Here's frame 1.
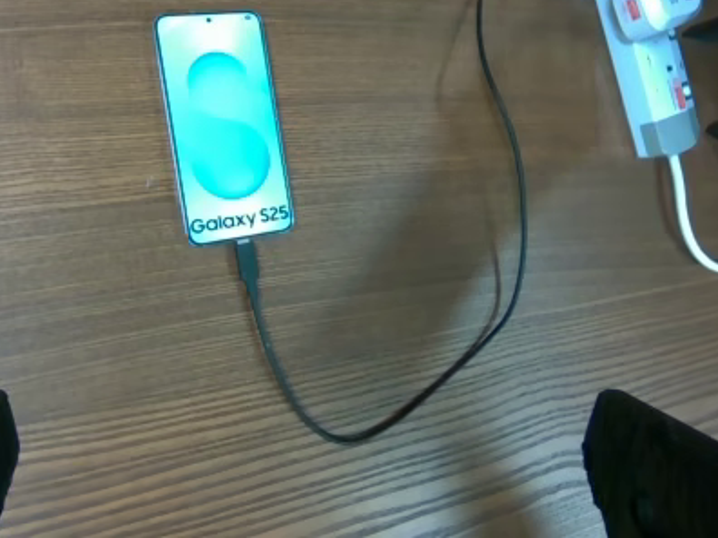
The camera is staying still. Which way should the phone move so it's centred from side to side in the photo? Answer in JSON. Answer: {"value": "right"}
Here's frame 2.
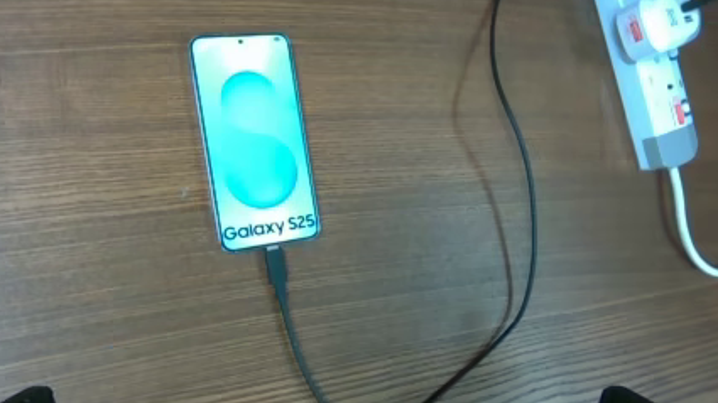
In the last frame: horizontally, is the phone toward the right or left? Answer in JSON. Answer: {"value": "left"}
